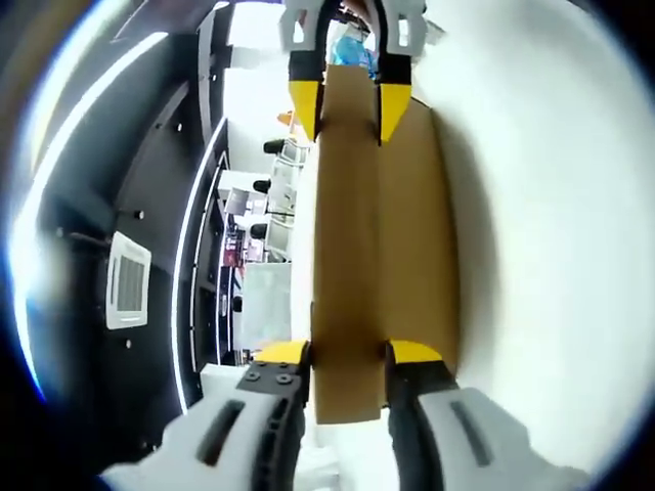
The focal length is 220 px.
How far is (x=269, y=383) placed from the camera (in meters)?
0.070

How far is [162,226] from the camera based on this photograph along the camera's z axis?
2.611 meters

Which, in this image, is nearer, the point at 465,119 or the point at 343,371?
the point at 343,371

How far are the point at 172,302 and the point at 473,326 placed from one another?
4.245 m

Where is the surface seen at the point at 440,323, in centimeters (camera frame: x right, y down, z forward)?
(7.8, 6.0, 15.2)

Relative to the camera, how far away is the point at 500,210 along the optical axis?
0.428ft

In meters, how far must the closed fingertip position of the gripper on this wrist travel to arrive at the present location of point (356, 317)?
0.015

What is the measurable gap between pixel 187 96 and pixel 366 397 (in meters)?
4.650

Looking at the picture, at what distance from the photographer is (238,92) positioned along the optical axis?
134.36 inches

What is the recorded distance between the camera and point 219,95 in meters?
3.304

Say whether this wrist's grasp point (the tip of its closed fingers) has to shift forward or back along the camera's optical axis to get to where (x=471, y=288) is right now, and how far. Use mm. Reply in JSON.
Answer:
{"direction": "forward", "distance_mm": 27}

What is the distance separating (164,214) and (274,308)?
3192 mm

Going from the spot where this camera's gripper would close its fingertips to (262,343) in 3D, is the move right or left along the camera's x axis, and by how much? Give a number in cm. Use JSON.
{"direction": "left", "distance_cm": 40.1}

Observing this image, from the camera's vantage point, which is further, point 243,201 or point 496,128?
point 243,201

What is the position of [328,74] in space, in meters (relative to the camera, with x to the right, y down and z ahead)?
(-0.013, -0.156, 0.147)

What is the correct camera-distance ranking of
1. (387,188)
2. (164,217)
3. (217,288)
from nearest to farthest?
(387,188)
(164,217)
(217,288)

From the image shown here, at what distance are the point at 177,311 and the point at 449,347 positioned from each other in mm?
4493

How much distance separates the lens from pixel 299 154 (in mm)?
3229

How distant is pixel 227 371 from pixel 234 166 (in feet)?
17.852

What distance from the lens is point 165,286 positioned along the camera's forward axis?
8.887 feet

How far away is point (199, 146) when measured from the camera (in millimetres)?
3482

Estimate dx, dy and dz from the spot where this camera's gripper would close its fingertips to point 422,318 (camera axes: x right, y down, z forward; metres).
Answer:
(0.062, 0.002, 0.022)

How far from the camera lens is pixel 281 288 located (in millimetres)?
1043

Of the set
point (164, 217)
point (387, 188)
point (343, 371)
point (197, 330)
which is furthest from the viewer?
point (197, 330)

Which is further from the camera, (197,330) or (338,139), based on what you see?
(197,330)

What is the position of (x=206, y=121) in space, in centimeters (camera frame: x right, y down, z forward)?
(-300.4, -280.0, 344.8)

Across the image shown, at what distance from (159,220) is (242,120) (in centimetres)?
316.2
